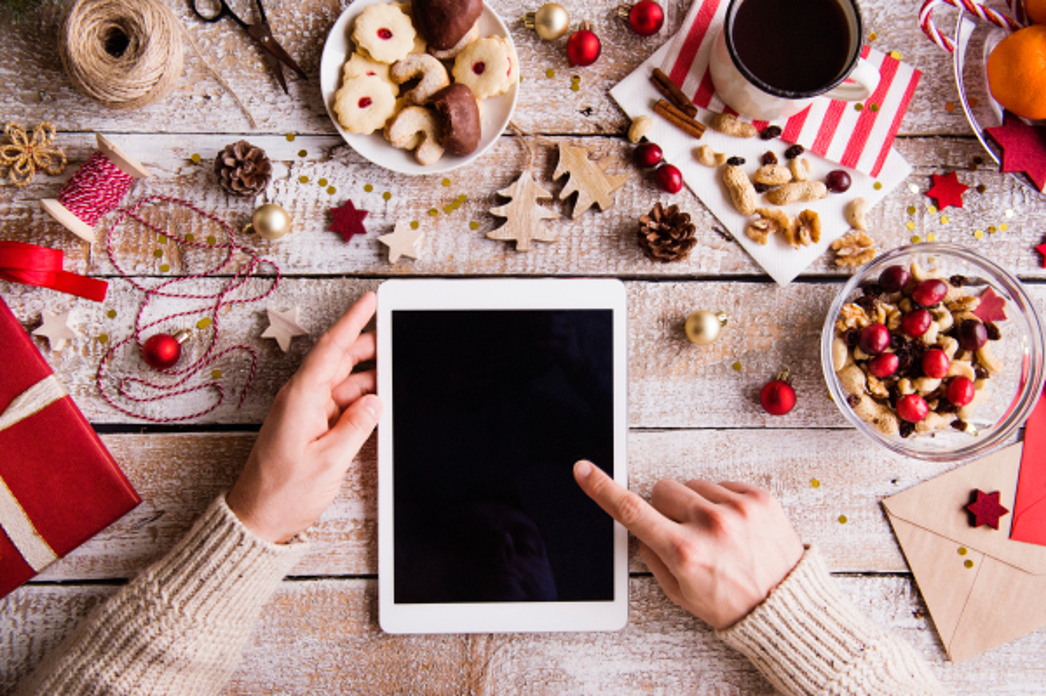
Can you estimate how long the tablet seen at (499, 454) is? About 236mm.
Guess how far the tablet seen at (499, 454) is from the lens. About 499mm.
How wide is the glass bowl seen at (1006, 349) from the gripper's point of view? About 148mm.
